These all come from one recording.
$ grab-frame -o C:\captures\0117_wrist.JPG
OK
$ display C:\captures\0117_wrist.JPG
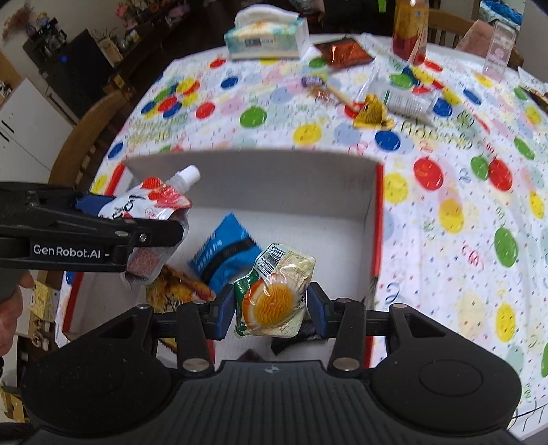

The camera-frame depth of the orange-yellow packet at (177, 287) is 23.0 cm.
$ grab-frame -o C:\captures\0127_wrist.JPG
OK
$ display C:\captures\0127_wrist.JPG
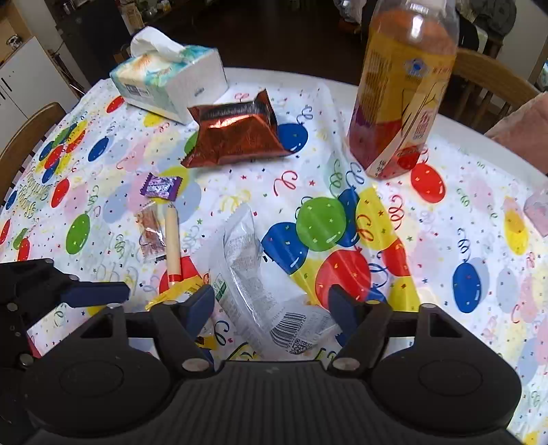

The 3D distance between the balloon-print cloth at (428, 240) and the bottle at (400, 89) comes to 13.0 cm.
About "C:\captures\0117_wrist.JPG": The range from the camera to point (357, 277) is 25.7 cm.
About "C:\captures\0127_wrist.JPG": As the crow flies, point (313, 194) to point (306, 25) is 236.3 cm.
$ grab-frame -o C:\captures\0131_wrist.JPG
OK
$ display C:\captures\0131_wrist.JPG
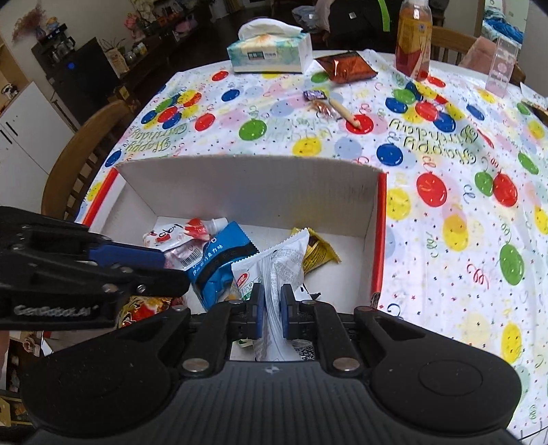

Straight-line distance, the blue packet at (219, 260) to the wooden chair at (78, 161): 58.4 cm.
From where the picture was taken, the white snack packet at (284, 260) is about 14.1 cm away.
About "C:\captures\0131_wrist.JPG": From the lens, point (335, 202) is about 22.4 cm away.
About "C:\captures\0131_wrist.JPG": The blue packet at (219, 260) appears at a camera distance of 24.4 cm.
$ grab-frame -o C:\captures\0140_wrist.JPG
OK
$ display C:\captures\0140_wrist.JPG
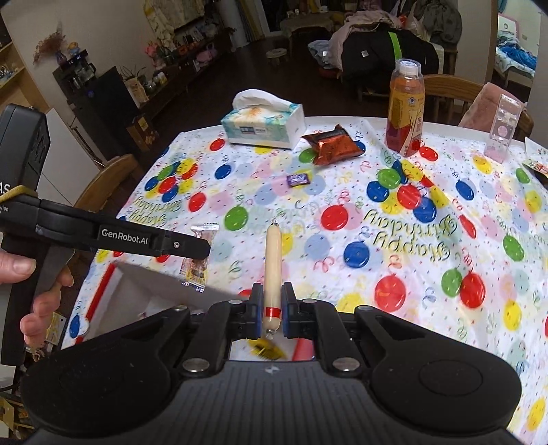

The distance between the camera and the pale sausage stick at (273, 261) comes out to 16.0 cm.
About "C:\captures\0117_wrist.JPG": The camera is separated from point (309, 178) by 23.3 cm.
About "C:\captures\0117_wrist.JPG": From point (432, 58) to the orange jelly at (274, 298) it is 58.6 cm.
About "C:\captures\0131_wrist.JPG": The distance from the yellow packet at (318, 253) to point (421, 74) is 43.4 cm.
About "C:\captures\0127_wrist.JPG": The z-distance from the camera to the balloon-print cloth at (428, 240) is 19.6 cm.
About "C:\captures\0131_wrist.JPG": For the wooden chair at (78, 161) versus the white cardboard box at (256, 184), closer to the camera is the white cardboard box.
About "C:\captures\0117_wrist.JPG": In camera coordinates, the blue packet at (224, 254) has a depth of 26.0 cm.
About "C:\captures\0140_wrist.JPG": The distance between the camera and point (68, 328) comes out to 37.9 cm.
